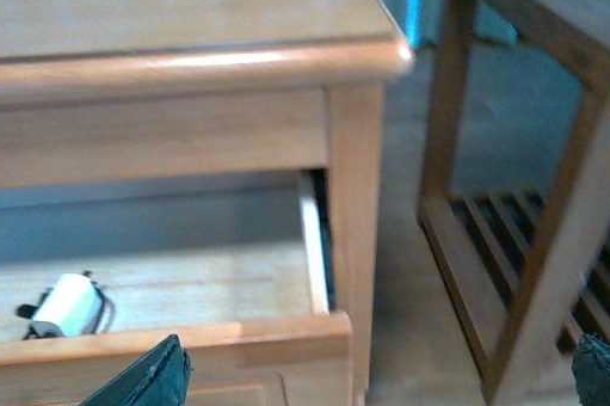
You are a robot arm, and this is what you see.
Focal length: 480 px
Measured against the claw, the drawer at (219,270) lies left.
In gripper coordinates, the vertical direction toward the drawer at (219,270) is down.
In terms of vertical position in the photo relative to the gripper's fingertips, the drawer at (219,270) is further up.
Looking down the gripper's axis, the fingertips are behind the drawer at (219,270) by 28 cm.
